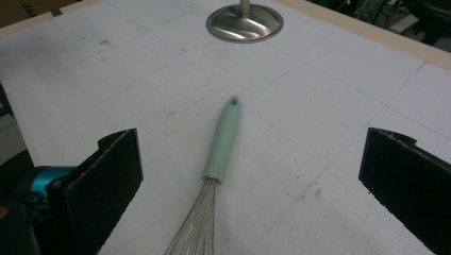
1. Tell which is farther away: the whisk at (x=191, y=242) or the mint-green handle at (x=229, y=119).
mint-green handle
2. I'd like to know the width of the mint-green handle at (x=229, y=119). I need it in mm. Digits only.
21
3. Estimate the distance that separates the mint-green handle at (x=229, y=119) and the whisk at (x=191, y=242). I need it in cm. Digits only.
13.6
